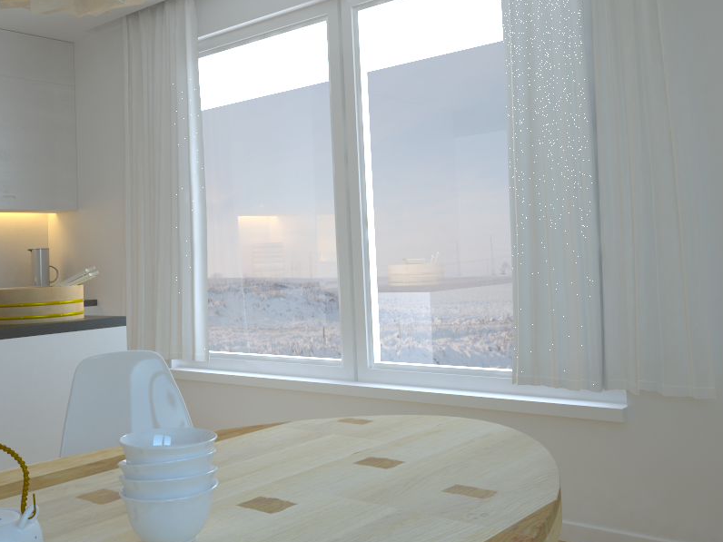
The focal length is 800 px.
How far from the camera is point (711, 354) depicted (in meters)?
2.89

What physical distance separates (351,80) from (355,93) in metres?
0.07

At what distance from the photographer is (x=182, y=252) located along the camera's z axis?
4.55 meters

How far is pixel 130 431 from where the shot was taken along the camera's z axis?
240 cm

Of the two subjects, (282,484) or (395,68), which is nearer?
(282,484)

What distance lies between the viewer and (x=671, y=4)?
9.30 feet

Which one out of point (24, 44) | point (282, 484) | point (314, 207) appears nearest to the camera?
point (282, 484)

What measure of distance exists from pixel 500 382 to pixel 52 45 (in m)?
3.75

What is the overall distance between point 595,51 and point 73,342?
7.56ft

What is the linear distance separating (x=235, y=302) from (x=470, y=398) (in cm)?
165

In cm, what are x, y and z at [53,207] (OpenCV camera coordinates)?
(-203, -42, 524)

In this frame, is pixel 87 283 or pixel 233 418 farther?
pixel 87 283

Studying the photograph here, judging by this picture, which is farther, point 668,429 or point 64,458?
point 668,429

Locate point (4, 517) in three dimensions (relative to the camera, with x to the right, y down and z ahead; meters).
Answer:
(-0.46, 0.32, 1.06)

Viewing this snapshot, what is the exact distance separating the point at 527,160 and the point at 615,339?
78cm

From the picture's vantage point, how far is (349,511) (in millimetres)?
1386

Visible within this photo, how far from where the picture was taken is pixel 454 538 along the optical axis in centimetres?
124

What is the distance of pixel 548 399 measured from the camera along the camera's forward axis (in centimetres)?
331

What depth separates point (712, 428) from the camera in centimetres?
290

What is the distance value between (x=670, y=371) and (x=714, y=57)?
112 centimetres

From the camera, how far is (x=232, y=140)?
14.9 ft

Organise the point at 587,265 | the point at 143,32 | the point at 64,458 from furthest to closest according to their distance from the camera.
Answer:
the point at 143,32, the point at 587,265, the point at 64,458

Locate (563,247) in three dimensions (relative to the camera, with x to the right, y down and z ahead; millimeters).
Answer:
(777, -93, 3112)
